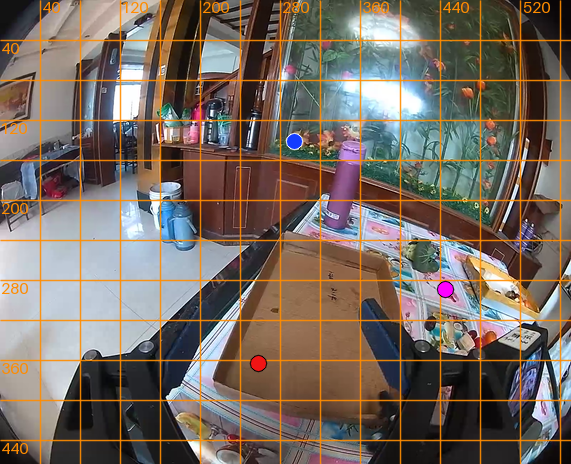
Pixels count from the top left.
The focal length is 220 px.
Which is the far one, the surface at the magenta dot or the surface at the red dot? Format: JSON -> {"result": "surface at the magenta dot"}
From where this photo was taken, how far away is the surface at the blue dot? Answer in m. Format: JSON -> {"result_m": 1.387}
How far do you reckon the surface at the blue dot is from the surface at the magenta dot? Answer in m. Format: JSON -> {"result_m": 1.299}
